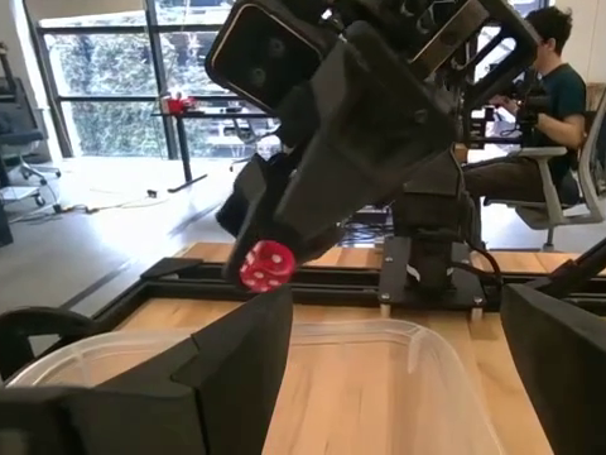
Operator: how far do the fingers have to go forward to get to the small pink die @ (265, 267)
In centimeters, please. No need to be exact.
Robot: 4 centimeters
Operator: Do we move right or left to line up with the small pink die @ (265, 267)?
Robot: left
